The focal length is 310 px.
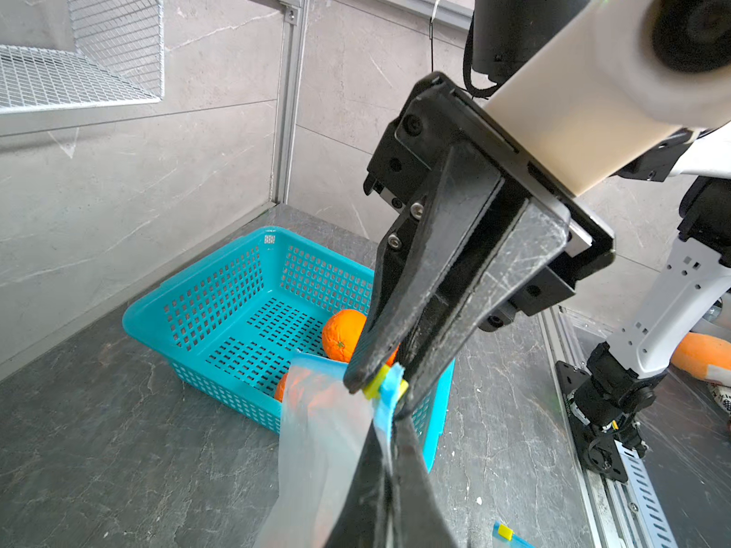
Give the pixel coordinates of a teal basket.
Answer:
(218, 304)

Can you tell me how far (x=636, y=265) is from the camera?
0.67 m

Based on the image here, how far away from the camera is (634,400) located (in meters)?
0.43

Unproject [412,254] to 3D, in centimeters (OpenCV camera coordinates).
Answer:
(1.5, -0.6, 9.7)

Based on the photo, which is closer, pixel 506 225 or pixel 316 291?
pixel 506 225

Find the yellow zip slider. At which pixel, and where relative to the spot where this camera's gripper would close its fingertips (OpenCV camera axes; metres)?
[373, 387], offset (-0.006, -0.017, -0.010)

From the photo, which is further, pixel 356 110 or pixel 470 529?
pixel 356 110

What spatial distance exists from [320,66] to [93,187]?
0.49 meters

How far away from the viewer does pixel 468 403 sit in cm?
48.8

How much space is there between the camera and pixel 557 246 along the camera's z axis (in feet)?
0.33

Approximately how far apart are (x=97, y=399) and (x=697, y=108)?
0.52 meters

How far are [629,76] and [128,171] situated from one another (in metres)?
0.56

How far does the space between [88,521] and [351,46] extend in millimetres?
774

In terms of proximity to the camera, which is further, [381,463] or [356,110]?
[356,110]

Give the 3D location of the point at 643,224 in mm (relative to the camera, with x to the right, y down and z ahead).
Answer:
(614, -103, 625)

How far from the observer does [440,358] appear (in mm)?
93

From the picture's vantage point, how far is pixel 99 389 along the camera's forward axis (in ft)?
1.27

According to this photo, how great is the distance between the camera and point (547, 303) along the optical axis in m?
0.13

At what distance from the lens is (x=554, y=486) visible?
0.42 metres
